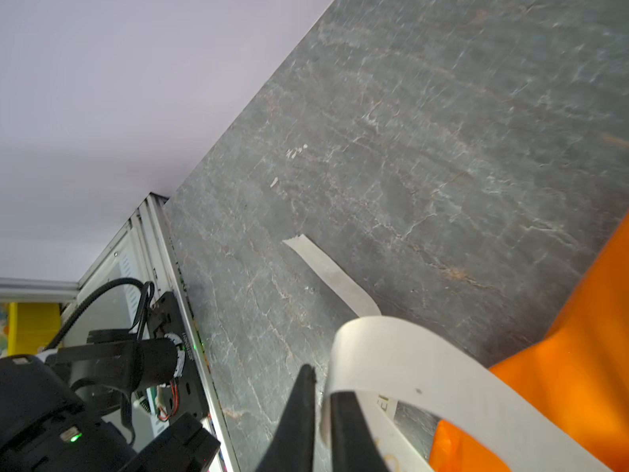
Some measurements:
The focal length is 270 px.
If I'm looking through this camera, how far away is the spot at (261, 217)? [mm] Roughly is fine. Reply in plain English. The camera sees the spot at (261, 217) at a depth of 408 mm.
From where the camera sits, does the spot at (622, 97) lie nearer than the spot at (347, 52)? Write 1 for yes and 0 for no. 1
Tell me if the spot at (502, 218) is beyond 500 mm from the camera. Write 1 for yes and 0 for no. 0
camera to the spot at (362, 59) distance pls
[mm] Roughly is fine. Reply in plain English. The image puts the spot at (362, 59) at a depth of 371 mm.
